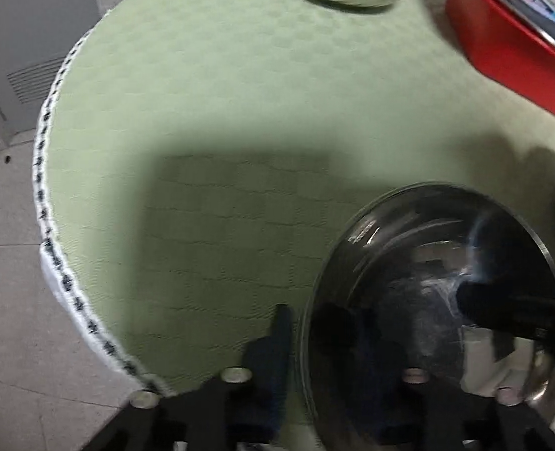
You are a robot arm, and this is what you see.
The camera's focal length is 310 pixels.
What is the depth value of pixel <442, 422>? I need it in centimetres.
5.7 centimetres
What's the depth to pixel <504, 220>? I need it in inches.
5.4 inches
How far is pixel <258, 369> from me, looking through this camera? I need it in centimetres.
9.0 centimetres
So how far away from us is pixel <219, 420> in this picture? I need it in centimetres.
6.6 centimetres
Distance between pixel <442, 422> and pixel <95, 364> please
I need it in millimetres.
1088 millimetres
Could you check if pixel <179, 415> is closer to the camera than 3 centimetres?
No
